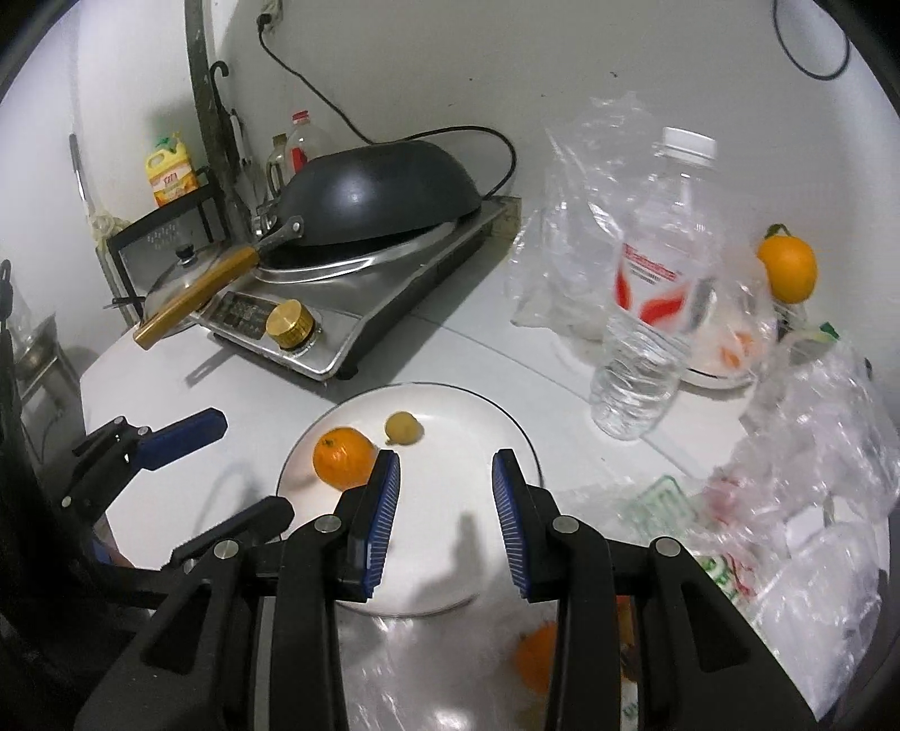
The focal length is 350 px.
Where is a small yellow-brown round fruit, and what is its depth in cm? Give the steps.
Position in the image: (401, 427)
Edges: (385, 428), (423, 428)
Size in the image = 423 - 385 = 38 px
True size ≈ 2.9 cm
Depth = focal length · true size / size in the image = 350 · 2.9 / 38 = 26.7 cm
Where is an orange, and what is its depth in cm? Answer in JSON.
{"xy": [345, 455], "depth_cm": 21.5}
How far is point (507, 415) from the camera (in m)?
0.240
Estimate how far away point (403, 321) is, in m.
0.397
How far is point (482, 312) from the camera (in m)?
0.398
